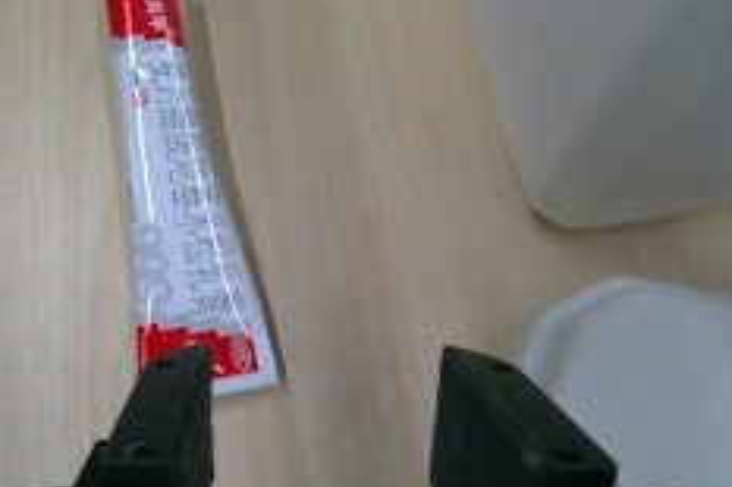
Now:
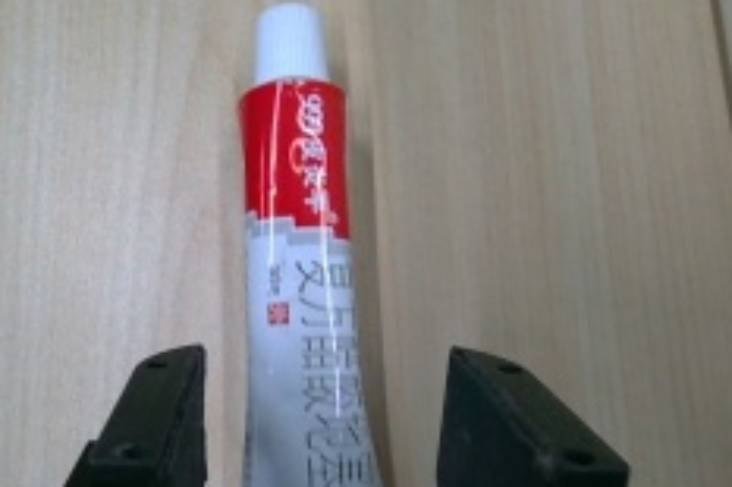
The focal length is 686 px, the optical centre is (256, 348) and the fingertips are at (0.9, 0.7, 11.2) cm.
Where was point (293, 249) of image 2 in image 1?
[146, 55]
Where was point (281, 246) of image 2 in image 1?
[137, 55]
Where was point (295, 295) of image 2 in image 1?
[150, 85]
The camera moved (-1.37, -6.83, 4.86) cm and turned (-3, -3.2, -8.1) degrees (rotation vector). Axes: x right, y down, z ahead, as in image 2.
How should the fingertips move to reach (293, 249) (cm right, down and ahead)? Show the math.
In image 1: (146, 55)
Lens distortion: small
With the camera's turn undone = (146, 55) rotated by (3, 3.2, 8.1) degrees = (228, 3)
Parallax in y = 3 − 249 = -246 px
Pixels from centre = 3 − 348 = -345 px
Depth = (focal length × move down − pixels from centre × move ahead) ÷ parallax = (686 × (-6.83) − (-345) × 4.86) ÷ (-246) = (-4685.38 − (-1676.7)) ÷ (-246) = -3008.68 ÷ (-246) = 12.2 cm
Right of the camera = (x − centre x) × depth ÷ focal length = (293 − 256) × 12.2 ÷ 686 = 0.7 cm
Down from the camera = (y − centre y) × depth ÷ focal length = (249 − 348) × 12.2 ÷ 686 = -1.8 cm
From the fingertips = (right, down, depth) − fingertips = (0.7, -1.8, 12.2) − (0.9, 0.7, 11.2) = (-0.2, -2.5, 1.0) cm
Between the fingers? no
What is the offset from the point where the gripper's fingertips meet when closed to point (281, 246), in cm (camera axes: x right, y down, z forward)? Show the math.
In image 1: (137, 55)
Lens distortion: small
With the camera's turn undone = (137, 55) rotated by (3, 3.2, 8.1) degrees = (219, 2)
Parallax in y = 2 − 246 = -244 px
Pixels from centre = 2 − 348 = -346 px
Depth = (focal length × move down − pixels from centre × move ahead) ÷ parallax = (686 × (-6.83) − (-346) × 4.86) ÷ (-244) = (-4685.38 − (-1681.56)) ÷ (-244) = -3003.82 ÷ (-244) = 12.3 cm
Right of the camera = (x − centre x) × depth ÷ focal length = (281 − 256) × 12.3 ÷ 686 = 0.4 cm
Down from the camera = (y − centre y) × depth ÷ focal length = (246 − 348) × 12.3 ÷ 686 = -1.8 cm
From the fingertips = (right, down, depth) − fingertips = (0.4, -1.8, 12.3) − (0.9, 0.7, 11.2) = (-0.5, -2.5, 1.1) cm
Between the fingers? no
